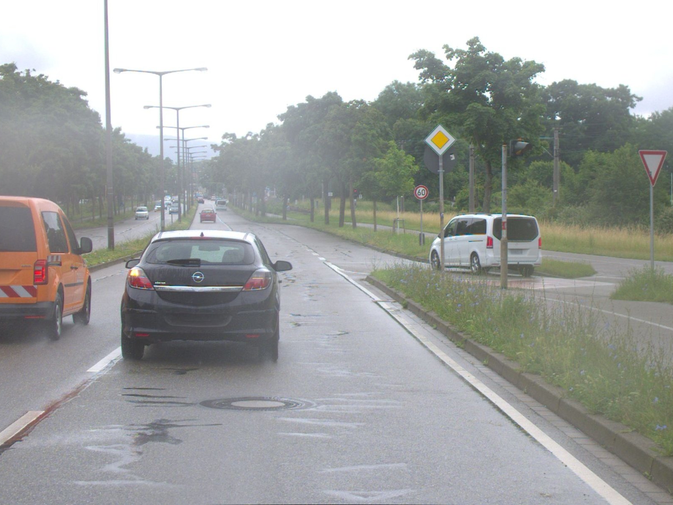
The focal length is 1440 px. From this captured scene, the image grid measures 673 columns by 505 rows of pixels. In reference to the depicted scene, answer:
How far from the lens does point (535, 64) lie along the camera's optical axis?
53.2m

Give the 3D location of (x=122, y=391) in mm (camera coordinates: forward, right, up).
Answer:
(12811, -1905, -1230)

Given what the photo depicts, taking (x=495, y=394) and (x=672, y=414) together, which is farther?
(x=495, y=394)

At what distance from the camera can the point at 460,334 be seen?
19.6 meters

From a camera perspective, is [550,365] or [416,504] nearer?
[416,504]

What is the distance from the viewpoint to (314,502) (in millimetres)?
7921

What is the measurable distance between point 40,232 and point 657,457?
9.58 m

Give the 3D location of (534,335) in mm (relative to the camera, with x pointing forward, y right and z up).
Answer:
(15139, 2076, -859)

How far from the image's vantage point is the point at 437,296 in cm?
2427

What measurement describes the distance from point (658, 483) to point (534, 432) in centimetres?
231

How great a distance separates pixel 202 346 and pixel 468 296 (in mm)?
7629

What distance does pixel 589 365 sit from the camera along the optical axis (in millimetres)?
12608

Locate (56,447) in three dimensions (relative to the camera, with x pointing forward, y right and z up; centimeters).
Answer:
(969, -188, -130)

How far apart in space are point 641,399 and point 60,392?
16.9 feet

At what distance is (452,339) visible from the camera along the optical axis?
756 inches

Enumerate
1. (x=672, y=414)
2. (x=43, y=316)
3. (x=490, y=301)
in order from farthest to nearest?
1. (x=490, y=301)
2. (x=43, y=316)
3. (x=672, y=414)

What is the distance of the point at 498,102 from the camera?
52640 millimetres

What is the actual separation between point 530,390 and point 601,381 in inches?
73.7

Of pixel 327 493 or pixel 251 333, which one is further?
pixel 251 333

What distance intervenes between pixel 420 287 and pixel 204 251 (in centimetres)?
1388

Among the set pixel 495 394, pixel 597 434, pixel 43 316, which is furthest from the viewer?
pixel 43 316

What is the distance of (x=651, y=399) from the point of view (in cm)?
1044

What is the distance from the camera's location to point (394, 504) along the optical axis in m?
7.85
